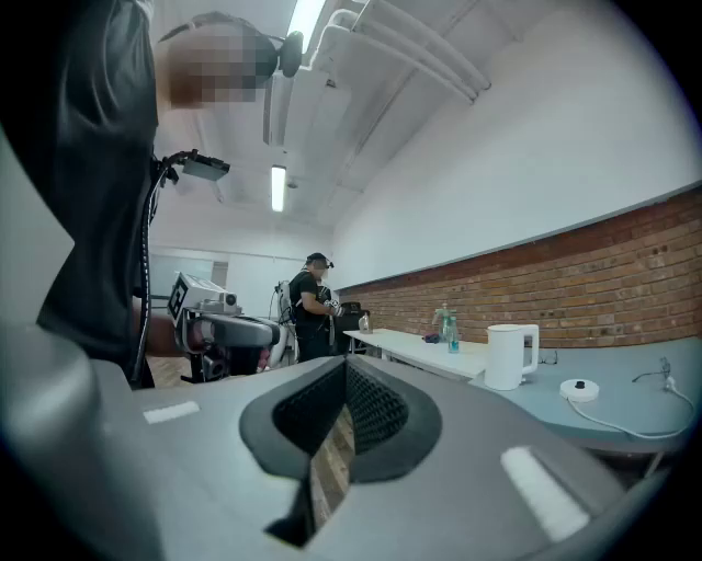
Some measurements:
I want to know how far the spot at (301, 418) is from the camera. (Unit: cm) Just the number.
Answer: 6.5
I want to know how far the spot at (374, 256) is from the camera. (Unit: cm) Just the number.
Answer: 231.3
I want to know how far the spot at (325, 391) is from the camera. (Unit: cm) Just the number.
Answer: 8.3
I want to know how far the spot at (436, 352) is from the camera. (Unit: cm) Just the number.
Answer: 93.7
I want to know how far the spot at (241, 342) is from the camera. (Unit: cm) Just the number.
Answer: 16.7
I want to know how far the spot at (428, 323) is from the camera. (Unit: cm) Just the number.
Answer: 149.7
